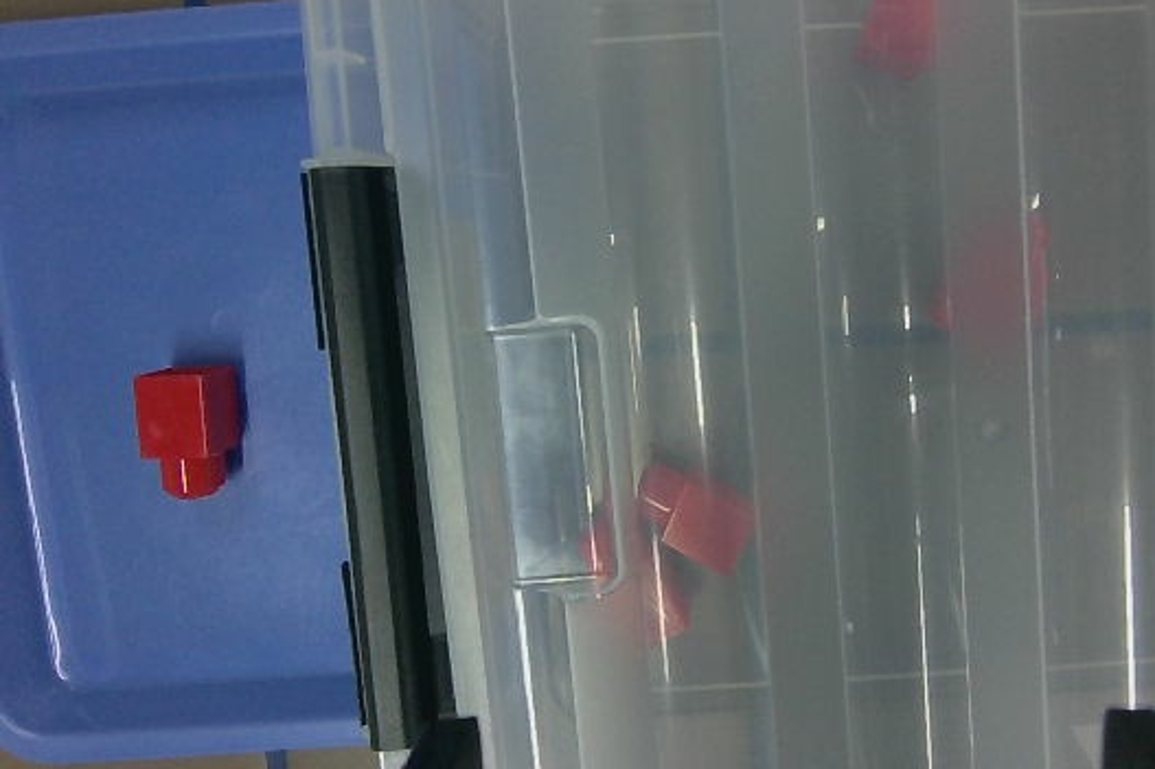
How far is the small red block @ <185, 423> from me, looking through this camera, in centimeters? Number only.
44.5
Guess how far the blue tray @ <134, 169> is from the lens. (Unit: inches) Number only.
18.1
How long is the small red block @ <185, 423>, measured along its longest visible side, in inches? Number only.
2.3
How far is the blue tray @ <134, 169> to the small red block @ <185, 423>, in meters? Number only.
0.120
